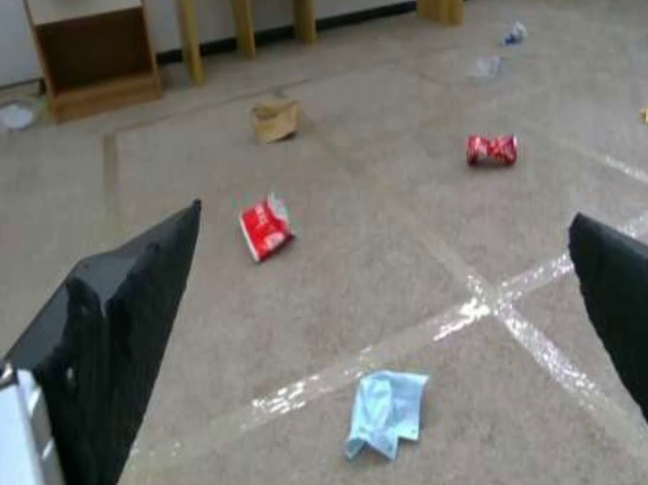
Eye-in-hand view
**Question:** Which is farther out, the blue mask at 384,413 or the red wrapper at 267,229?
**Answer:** My answer is the red wrapper.

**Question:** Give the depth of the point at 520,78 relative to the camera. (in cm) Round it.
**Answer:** Depth: 173 centimetres.

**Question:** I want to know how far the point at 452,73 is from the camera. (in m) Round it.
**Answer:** Depth: 1.84 metres.

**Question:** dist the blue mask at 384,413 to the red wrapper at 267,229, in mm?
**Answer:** About 474 millimetres apart.

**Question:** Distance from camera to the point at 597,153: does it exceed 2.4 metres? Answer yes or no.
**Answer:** No

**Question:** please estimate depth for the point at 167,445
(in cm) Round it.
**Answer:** Estimated at 69 centimetres.

